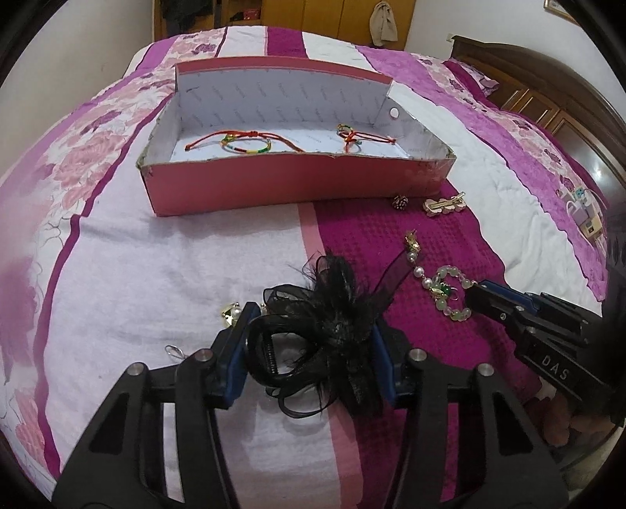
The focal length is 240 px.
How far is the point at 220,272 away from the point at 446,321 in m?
0.146

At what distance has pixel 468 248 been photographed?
17.9 centimetres

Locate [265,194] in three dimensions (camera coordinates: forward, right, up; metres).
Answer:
(0.161, -0.030, 0.038)

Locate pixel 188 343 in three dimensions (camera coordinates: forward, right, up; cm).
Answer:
(10.8, -6.3, -4.9)

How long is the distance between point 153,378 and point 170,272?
0.255ft

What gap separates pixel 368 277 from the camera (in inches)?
5.67

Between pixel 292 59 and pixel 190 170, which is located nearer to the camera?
pixel 190 170

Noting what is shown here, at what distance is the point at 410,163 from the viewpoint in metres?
0.169

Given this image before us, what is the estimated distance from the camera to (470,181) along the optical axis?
0.825 feet

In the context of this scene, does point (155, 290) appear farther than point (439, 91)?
No

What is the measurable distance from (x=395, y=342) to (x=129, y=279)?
15.0 centimetres

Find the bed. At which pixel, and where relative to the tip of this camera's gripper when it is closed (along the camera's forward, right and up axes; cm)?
(176, 274), offset (-0.3, -7.9, 2.0)

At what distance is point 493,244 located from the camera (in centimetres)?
18.7

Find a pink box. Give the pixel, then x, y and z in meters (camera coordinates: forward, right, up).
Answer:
(274, 184), at (0.155, -0.023, 0.043)

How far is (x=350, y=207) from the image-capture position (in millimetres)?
183

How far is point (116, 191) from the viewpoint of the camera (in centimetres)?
16.0

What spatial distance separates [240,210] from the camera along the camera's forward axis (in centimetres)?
16.5

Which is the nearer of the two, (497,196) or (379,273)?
(379,273)

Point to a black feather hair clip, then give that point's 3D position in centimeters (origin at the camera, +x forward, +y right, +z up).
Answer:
(329, 313), at (10.8, 0.9, -3.0)

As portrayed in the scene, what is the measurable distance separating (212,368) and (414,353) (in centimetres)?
6.9
